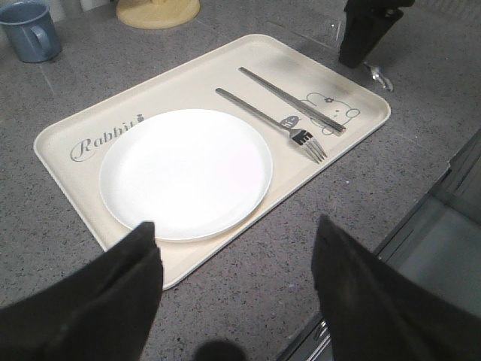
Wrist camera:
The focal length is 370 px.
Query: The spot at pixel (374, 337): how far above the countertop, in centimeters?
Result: 23.1
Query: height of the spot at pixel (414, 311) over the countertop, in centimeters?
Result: 24.4
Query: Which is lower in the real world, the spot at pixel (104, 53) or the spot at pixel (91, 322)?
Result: spot at pixel (104, 53)
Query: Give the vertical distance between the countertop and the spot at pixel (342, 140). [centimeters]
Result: 0.0
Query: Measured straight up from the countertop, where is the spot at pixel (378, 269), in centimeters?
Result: 23.5
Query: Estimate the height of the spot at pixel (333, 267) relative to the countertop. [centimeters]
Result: 22.0
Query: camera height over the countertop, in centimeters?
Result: 31.6
